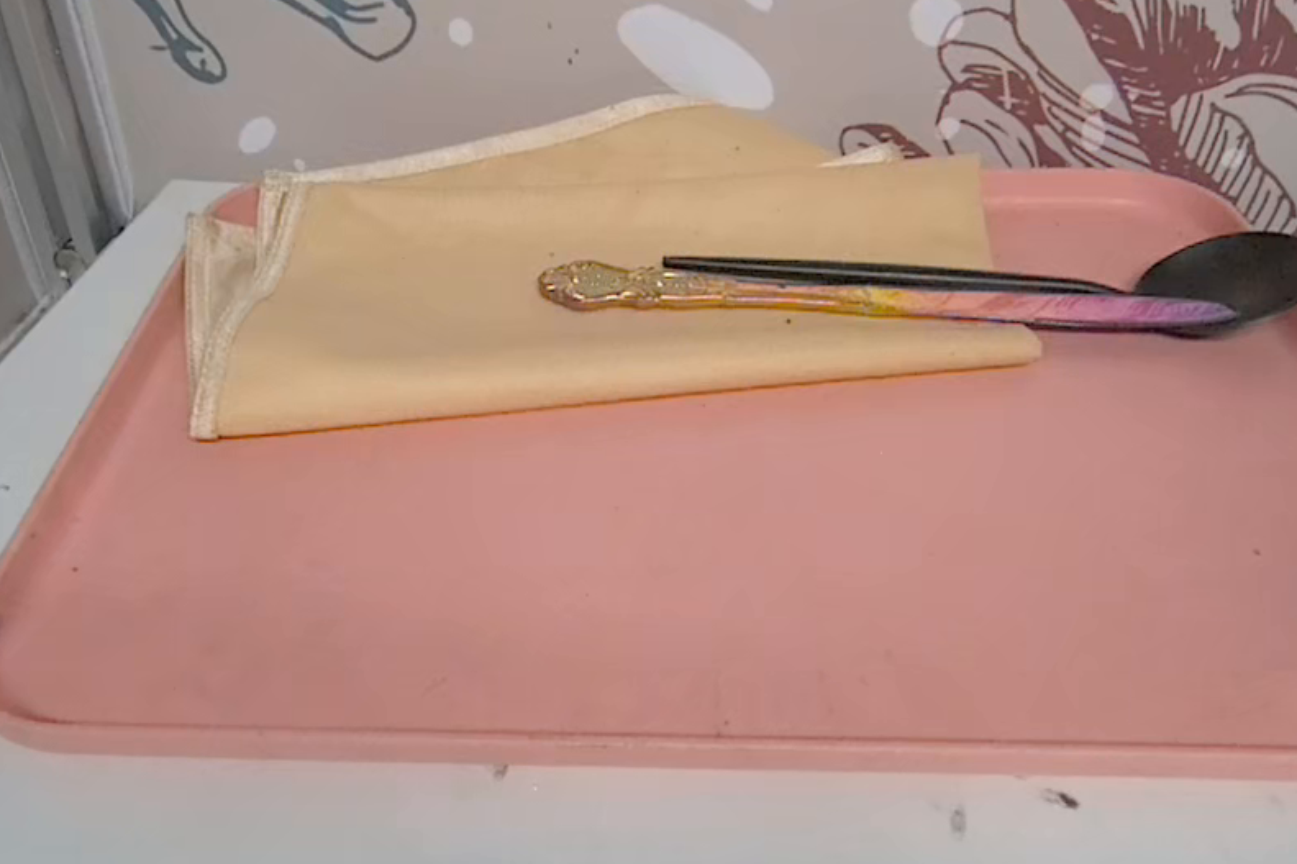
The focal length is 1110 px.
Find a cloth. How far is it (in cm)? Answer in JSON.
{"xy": [363, 310], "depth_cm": 36.3}
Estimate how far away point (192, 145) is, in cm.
48.5
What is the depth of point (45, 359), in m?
0.371
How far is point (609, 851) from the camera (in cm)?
23.0
